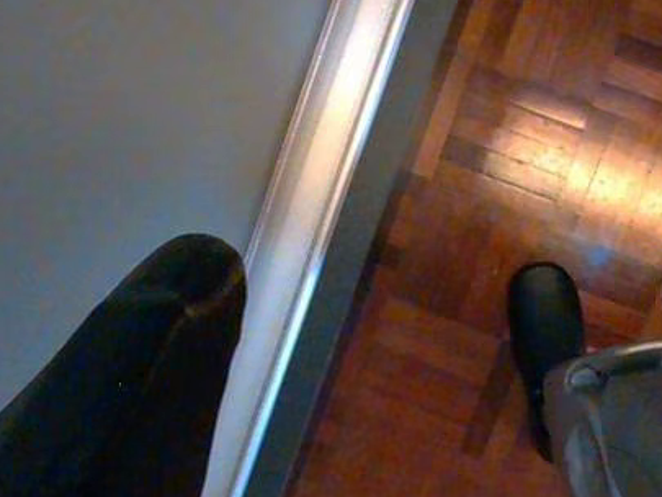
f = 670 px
The distance between the lens and the point at [483, 216] is 633 millimetres.
The 3D distance between the point at [262, 118] and the point at [342, 370] comes to 285 millimetres.
Straight-line distance, the point at [321, 432] to the point at [483, 216]: 267 millimetres.
In this photo, of the point at [321, 432] and the point at [262, 118], the more distant one is the point at [321, 432].
From where the picture was taken, the point at [440, 69] is about 625 millimetres away.
